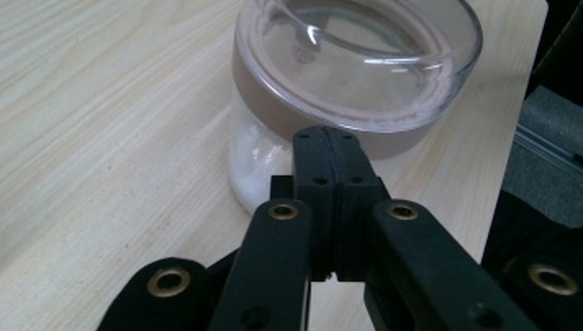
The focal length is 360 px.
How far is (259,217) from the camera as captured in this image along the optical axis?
0.245 ft

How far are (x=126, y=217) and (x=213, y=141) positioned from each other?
0.196 feet

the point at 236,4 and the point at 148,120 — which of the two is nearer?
the point at 148,120

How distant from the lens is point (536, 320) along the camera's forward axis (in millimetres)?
54

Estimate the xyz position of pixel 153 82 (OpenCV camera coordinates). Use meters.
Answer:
(-0.084, -0.050, 0.216)

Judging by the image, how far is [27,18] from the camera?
224mm

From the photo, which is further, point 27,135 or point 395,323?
point 27,135

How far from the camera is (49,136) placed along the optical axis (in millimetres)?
186

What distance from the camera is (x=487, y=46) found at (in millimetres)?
298

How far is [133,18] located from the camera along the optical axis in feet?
0.790

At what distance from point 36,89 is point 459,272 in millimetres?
229

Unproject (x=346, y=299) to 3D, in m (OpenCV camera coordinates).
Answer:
(0.026, 0.064, 0.170)

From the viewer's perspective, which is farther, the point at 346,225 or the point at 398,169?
the point at 398,169

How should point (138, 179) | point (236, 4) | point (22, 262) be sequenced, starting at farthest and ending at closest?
point (236, 4), point (138, 179), point (22, 262)

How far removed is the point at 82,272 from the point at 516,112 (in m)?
0.293

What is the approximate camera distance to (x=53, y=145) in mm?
184

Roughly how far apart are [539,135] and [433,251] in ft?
4.459

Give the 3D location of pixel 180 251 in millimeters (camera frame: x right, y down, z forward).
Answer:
(-52, 40, 168)

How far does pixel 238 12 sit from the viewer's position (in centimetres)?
26.3

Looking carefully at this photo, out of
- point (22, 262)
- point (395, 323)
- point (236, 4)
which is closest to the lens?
point (395, 323)

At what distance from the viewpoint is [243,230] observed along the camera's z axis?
17.9 cm

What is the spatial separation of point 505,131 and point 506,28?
13.2 cm

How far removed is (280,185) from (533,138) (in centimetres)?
133.4
